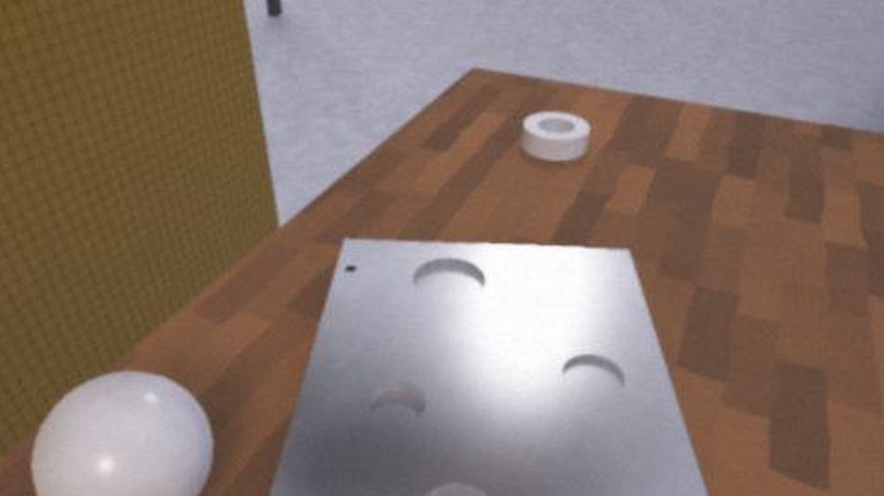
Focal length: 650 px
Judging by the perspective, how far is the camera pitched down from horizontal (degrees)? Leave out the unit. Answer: 34
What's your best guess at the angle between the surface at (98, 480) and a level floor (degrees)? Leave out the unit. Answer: 54
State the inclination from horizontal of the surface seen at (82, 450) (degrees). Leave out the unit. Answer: 36
